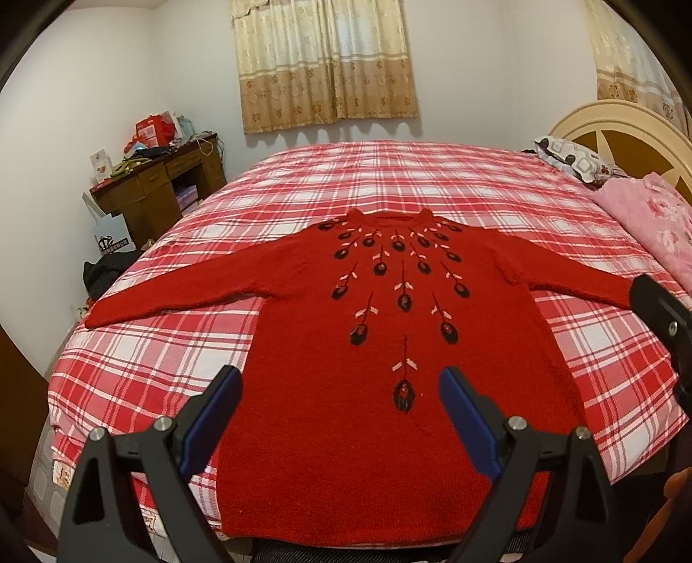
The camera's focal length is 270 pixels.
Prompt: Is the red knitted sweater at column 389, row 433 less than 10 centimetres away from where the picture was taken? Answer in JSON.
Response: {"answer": false}

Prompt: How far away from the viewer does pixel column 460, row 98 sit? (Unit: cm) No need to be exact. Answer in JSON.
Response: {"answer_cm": 168}

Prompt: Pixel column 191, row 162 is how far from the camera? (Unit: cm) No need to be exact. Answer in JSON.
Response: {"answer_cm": 175}

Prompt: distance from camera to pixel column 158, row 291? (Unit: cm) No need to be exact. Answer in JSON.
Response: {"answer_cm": 36}

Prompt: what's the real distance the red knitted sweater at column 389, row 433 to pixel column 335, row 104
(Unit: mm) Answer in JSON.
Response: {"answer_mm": 2374}

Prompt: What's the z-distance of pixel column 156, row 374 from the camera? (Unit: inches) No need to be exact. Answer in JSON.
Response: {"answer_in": 10}

